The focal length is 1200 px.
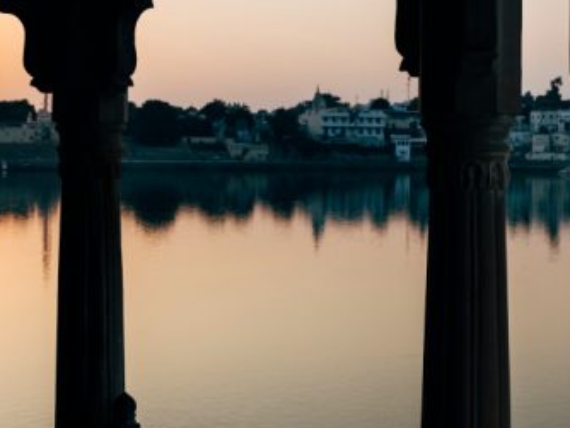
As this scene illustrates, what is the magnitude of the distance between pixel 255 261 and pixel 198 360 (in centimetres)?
1987

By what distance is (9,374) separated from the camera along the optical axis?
97.6ft

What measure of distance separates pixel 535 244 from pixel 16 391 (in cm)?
3356

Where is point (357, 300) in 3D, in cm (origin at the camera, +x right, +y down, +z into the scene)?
(244, 292, 4049)

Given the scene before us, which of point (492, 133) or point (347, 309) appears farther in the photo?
point (347, 309)

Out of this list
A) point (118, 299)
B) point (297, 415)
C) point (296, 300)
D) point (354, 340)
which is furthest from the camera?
point (296, 300)

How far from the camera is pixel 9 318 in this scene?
3726 cm

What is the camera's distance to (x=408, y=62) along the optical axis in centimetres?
563

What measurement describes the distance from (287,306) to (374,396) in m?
12.5

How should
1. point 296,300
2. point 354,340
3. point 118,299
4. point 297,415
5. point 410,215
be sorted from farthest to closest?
point 410,215 > point 296,300 > point 354,340 > point 297,415 > point 118,299

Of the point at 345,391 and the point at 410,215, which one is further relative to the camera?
the point at 410,215

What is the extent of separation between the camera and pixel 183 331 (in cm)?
3508

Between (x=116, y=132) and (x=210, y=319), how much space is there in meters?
30.2

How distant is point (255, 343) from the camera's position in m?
32.9

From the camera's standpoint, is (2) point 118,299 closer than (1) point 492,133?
No

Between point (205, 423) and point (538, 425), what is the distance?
6766 mm

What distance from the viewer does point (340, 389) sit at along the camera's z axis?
27.8m

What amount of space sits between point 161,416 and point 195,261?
2508cm

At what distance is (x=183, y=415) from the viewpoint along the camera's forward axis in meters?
25.8

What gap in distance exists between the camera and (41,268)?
48.1 metres

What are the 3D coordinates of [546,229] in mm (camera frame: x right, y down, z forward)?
(13919, 824, 63578)

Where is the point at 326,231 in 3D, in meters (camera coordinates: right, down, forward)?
(2.19, 0.89, 62.89)

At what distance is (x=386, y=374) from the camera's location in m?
29.6
